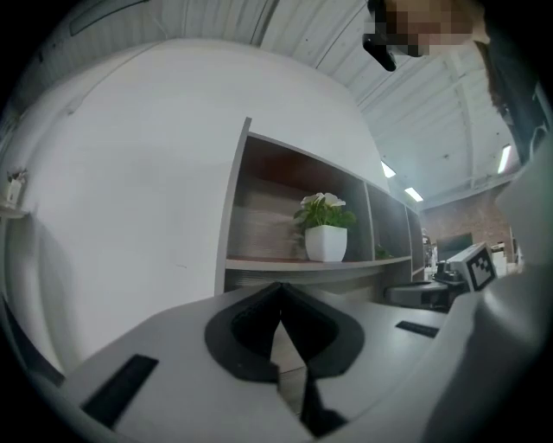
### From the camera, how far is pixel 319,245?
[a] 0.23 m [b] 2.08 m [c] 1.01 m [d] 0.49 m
a

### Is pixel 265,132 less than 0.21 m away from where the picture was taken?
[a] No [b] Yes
a

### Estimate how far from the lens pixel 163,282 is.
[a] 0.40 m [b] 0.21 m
b

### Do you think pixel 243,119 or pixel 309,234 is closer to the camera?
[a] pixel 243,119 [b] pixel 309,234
b

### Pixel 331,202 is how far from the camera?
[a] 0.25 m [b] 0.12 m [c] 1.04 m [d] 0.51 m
a

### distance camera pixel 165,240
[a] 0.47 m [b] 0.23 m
b

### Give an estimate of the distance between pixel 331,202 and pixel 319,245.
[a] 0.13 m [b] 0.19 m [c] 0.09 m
c

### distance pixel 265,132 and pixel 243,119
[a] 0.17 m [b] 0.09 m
b

